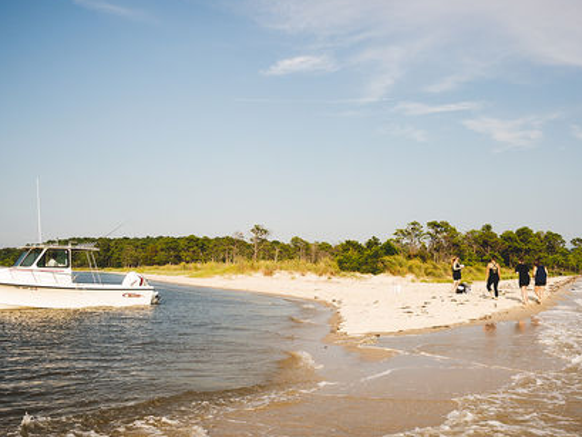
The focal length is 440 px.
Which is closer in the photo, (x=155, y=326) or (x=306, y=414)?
(x=306, y=414)

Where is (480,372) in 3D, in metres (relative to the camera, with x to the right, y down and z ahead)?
(3.67, 2.99, 8.09)

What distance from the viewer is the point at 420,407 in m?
6.15

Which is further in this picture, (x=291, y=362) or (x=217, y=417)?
(x=291, y=362)

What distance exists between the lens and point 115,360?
412 inches

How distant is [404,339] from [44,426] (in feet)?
28.7

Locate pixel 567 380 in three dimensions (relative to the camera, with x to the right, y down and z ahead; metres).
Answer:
(4.98, 2.94, 7.41)

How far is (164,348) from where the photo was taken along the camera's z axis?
12054 millimetres

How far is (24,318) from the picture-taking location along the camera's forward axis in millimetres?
19583

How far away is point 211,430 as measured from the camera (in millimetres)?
5585

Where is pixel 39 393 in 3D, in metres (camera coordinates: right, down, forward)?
(-4.24, 3.01, 7.66)

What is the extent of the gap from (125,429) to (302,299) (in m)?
24.8

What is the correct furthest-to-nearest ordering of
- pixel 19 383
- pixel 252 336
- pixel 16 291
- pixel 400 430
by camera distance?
1. pixel 16 291
2. pixel 252 336
3. pixel 19 383
4. pixel 400 430

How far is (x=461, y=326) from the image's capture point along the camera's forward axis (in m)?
13.9

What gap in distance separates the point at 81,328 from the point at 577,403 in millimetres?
15916

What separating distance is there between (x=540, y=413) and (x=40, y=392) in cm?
801

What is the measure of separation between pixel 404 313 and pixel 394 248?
4021cm

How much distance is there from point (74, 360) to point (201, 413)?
5635 millimetres

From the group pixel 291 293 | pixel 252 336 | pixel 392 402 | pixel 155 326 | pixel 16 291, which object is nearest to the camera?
pixel 392 402

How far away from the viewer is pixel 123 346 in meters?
12.4

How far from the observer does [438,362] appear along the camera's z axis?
29.4ft

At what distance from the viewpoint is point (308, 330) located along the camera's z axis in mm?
14891
